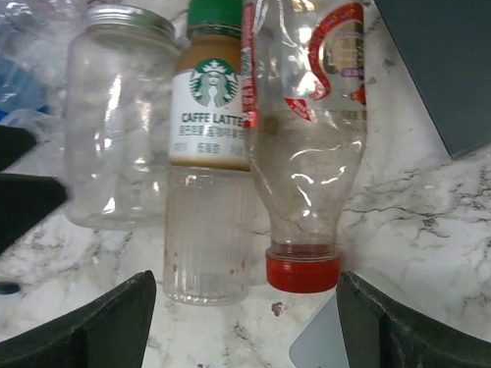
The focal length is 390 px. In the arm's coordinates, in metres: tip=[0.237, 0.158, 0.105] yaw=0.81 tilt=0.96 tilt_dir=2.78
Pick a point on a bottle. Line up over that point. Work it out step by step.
Bottle: pixel (302, 39)
Spot straight below the gripper: (298, 268)
Gap right in the picture ≈ 0.013 m
Gap up in the picture ≈ 0.104 m
Picture right, in the arm's axes = (cos(yaw), sin(yaw)) = (cos(0.81), sin(0.81)) = (0.689, 0.724)
Picture up, in the arm's axes = (-sin(yaw), cos(yaw)) = (-0.724, 0.689)
Move = gap right × picture right + gap up × picture up = 0.013 × (0.689, 0.724) + 0.104 × (-0.724, 0.689) = (-0.066, 0.081) m
Goal = tip + move = (0.237, 0.158) + (-0.066, 0.081) = (0.171, 0.239) m
Distance to move = √((-0.066)² + 0.081²) = 0.104 m
Already lined up (within 0.02 m)? 0.104 ≥ 0.02, so no
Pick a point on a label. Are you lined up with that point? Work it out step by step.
Label: pixel (207, 116)
Spot straight below the gripper: (298, 268)
Gap right in the picture ≈ -0.042 m
Gap up in the picture ≈ 0.079 m
Picture right, in the arm's axes = (cos(yaw), sin(yaw)) = (cos(0.81), sin(0.81)) = (0.689, 0.724)
Picture up, in the arm's axes = (-sin(yaw), cos(yaw)) = (-0.724, 0.689)
Move = gap right × picture right + gap up × picture up = -0.042 × (0.689, 0.724) + 0.079 × (-0.724, 0.689) = (-0.086, 0.024) m
Goal = tip + move = (0.237, 0.158) + (-0.086, 0.024) = (0.151, 0.182) m
Distance to move = √((-0.086)² + 0.024²) = 0.089 m
Lined up (within 0.02 m)? 0.089 ≥ 0.02, so no
